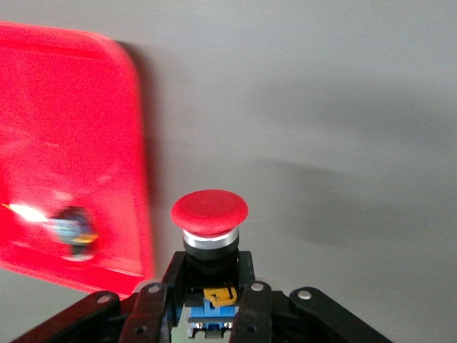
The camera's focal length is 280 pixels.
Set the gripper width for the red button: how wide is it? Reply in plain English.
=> It measures about 3.6 cm.
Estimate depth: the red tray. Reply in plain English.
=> The red tray sits about 31.5 cm away.
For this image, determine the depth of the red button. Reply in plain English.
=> 12.9 cm, roughly.
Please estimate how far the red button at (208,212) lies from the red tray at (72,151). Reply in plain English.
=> I'd say 25.6 cm.
